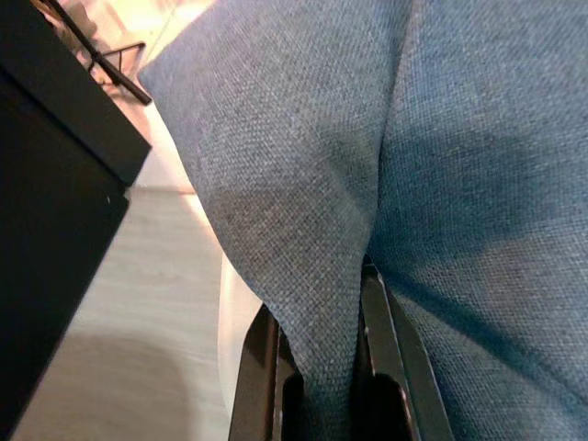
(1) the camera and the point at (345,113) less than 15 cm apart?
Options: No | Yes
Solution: Yes
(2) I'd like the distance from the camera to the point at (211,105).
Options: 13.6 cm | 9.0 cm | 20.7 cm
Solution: 9.0 cm
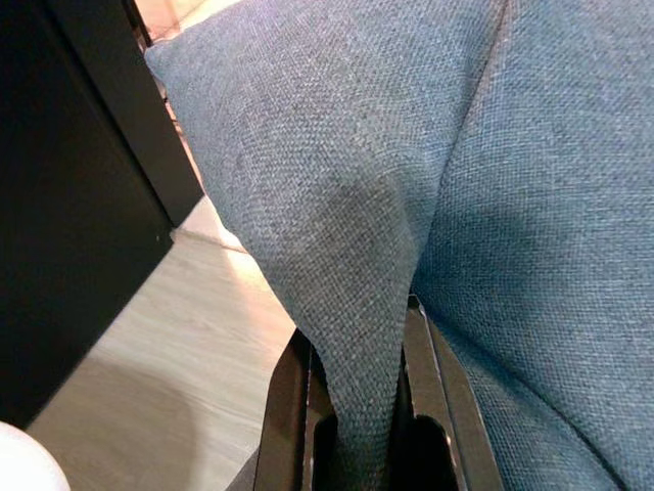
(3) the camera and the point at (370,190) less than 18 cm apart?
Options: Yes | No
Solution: Yes
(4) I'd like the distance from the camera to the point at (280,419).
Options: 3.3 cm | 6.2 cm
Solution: 6.2 cm
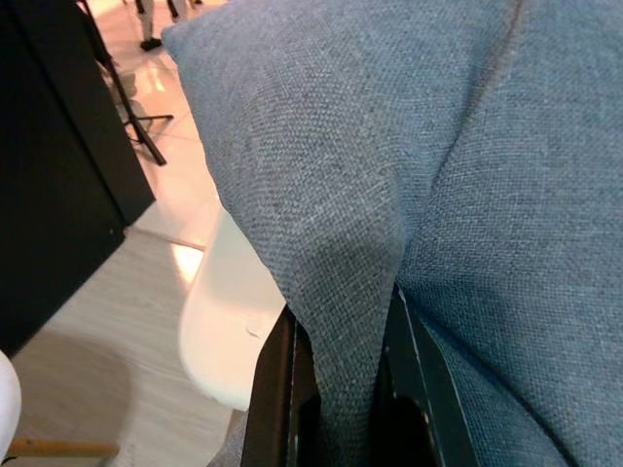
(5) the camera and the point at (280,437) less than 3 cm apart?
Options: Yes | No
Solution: No
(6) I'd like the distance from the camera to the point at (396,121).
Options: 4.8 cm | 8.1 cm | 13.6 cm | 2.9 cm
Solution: 8.1 cm
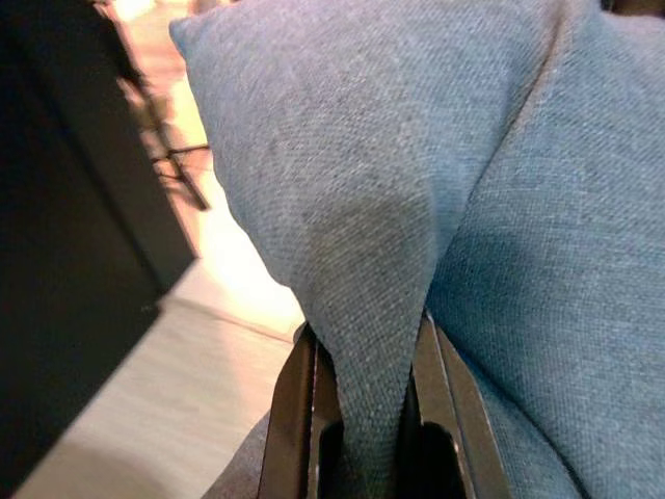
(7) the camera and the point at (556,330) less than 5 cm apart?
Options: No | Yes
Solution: No
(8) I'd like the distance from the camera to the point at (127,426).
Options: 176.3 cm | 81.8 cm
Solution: 81.8 cm
